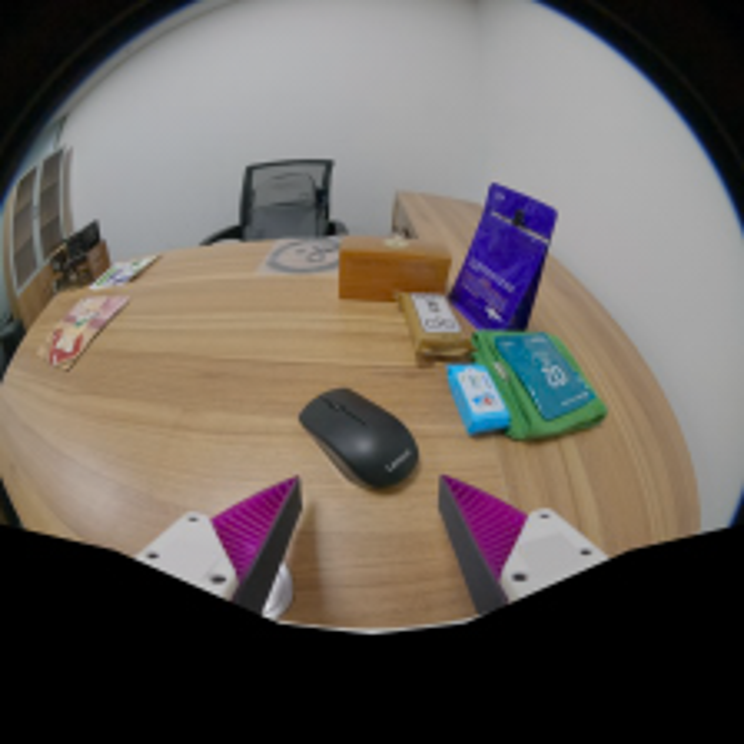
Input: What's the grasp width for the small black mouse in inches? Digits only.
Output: 2
